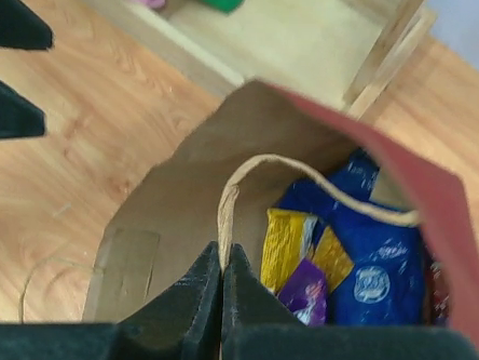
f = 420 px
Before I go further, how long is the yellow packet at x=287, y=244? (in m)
approximately 0.065 m

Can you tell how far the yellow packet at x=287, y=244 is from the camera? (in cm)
approximately 37.7 cm

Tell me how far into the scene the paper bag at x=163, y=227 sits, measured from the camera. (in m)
approximately 0.384 m

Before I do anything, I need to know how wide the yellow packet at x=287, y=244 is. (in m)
approximately 0.044 m

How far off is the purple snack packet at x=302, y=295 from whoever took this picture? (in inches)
approximately 13.4 in

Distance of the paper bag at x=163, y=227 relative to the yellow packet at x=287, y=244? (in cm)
approximately 11.4 cm

